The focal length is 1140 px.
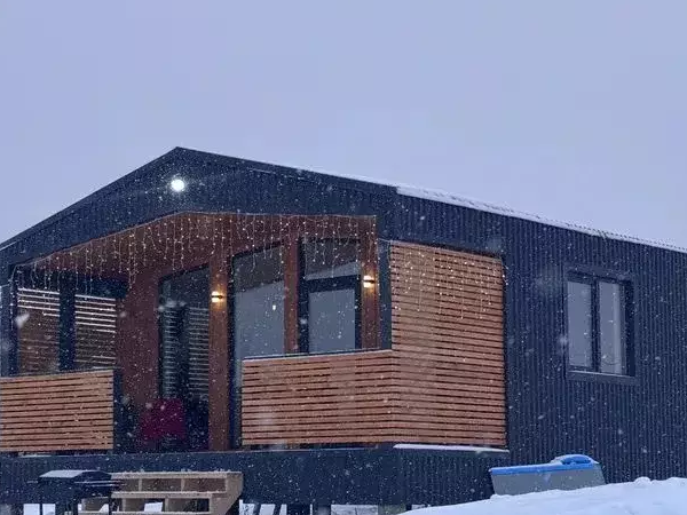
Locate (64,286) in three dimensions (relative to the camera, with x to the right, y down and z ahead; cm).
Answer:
(-386, 40, 1560)

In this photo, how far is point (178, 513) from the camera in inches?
458

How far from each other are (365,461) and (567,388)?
3.09m

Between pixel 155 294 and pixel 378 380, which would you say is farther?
pixel 155 294

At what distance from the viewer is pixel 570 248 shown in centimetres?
1341

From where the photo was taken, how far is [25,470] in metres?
14.0

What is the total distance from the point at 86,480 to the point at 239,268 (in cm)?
484

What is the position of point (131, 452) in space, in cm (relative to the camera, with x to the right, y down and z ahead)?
(-270, 247, 1421)

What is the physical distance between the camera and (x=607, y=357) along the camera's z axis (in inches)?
553

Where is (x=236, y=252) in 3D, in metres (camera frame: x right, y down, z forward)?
(-1.37, -0.07, 14.49)

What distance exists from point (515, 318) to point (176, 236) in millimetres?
4335

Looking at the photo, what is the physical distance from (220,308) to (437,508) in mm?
5860

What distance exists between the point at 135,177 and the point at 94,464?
339 centimetres

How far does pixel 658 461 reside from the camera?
14.2m

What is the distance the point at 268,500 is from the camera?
456 inches

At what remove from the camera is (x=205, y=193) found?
12583 millimetres

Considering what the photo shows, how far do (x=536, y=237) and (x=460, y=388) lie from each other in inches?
89.0

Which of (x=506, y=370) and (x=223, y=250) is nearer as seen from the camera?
(x=506, y=370)

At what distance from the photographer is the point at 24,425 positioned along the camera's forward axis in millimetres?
14225

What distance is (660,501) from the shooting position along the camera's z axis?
8084mm
